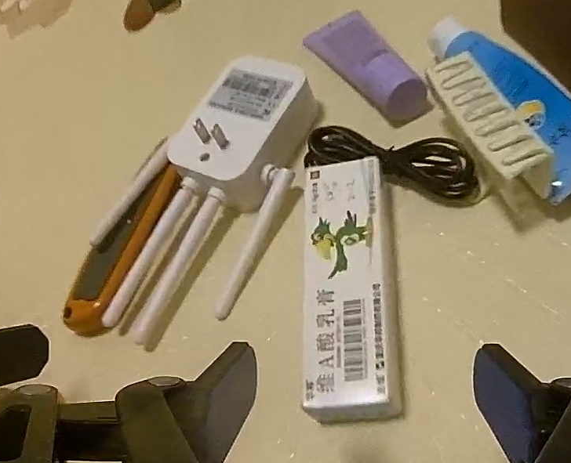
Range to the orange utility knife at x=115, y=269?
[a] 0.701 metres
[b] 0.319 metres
b
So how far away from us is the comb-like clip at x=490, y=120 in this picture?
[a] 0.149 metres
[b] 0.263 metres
b
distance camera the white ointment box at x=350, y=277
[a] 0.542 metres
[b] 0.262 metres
b
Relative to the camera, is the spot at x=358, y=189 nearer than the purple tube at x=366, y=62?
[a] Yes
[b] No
a
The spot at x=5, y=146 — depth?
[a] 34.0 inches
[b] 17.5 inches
b
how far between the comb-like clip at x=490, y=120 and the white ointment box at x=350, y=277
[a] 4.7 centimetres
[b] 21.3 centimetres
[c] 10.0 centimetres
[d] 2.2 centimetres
c
